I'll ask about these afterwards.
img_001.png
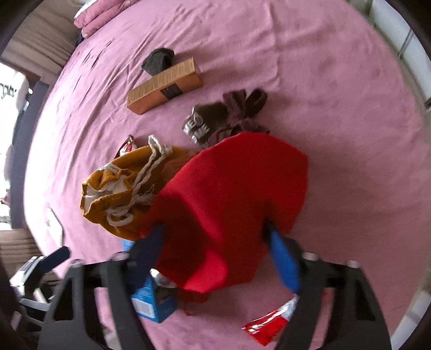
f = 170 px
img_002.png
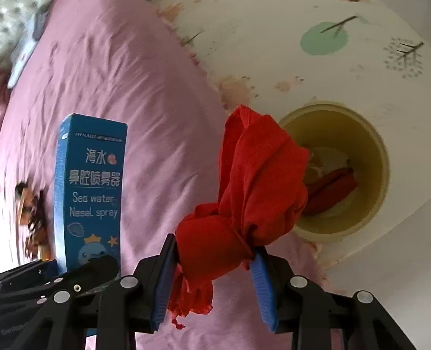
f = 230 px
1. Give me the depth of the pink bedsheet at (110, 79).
~369 mm
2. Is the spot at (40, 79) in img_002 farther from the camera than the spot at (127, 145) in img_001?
Yes
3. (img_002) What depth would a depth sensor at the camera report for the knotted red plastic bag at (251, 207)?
~93 mm
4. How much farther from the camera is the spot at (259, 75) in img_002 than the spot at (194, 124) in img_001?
591 mm
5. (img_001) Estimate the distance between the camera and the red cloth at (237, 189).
~96 mm
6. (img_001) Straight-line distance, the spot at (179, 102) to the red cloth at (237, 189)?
~189 mm
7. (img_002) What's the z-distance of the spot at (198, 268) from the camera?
~103 mm
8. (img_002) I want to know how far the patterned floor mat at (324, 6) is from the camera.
~683 mm
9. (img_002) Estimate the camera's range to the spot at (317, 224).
~567 mm
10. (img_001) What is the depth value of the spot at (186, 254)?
~107 mm
